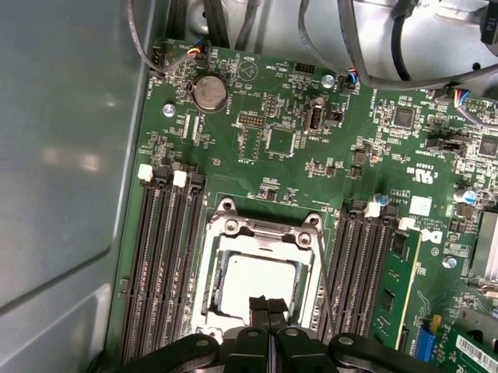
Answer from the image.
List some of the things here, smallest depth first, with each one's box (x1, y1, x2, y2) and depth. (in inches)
- gray cable: [337, 0, 498, 91], 5.3 in
- gray cable: [126, 0, 191, 74], 6.9 in
- gray cable: [457, 106, 498, 129], 6.9 in
- silver screw: [225, 220, 238, 232], 7.5 in
- silver screw: [298, 232, 311, 246], 7.5 in
- silver screw: [321, 75, 335, 89], 7.5 in
- silver screw: [162, 103, 176, 117], 7.5 in
- black memory slot: [171, 188, 202, 340], 7.6 in
- black memory slot: [154, 187, 187, 350], 7.6 in
- blue connector: [415, 326, 435, 362], 7.6 in
- green motherboard: [105, 47, 498, 372], 7.7 in
- silver screw: [442, 256, 458, 269], 7.7 in
- black memory slot: [137, 182, 172, 357], 7.8 in
- black memory slot: [121, 187, 155, 363], 7.8 in
- gray cable: [235, 0, 258, 51], 8.0 in

